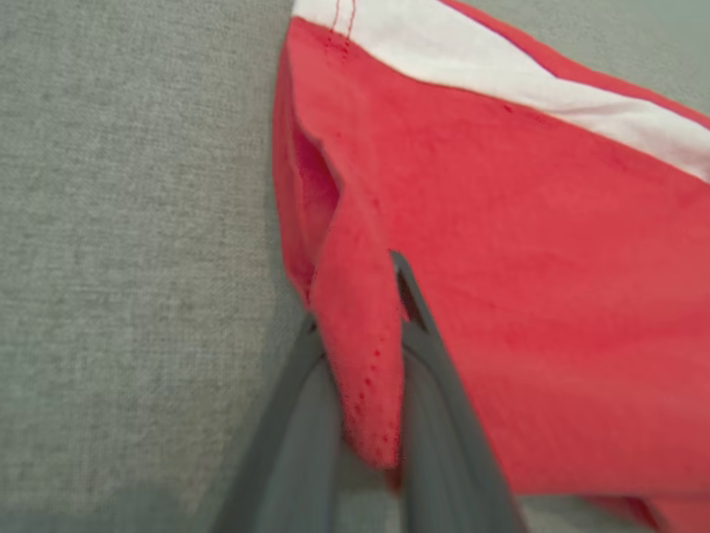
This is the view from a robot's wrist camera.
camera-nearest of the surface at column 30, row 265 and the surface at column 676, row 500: The surface at column 30, row 265
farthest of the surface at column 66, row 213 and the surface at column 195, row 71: The surface at column 195, row 71
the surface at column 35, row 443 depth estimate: 7.6 cm
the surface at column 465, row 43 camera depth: 14.2 cm
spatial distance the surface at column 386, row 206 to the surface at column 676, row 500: 10.0 cm
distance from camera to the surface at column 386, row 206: 11.5 cm
